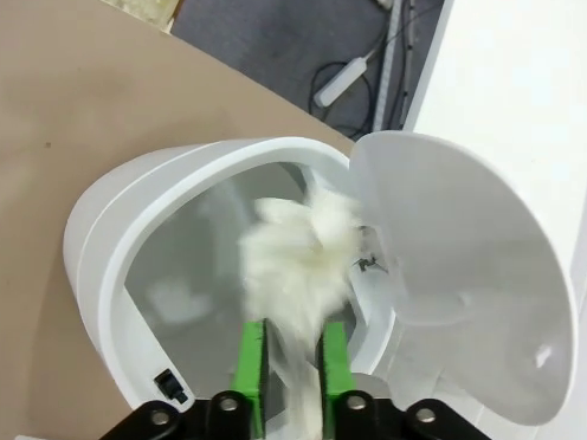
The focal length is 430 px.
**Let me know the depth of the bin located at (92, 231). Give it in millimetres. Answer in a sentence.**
The camera depth at the bin located at (92, 231) is 162 mm.

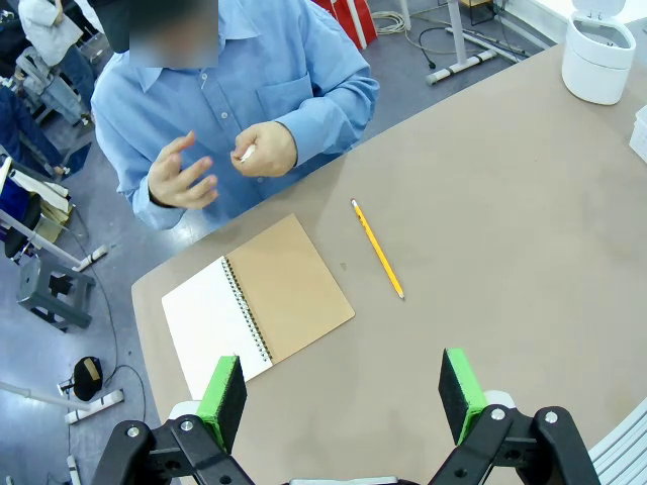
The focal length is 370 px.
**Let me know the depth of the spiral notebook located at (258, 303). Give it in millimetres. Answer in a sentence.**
The camera depth at the spiral notebook located at (258, 303) is 545 mm.

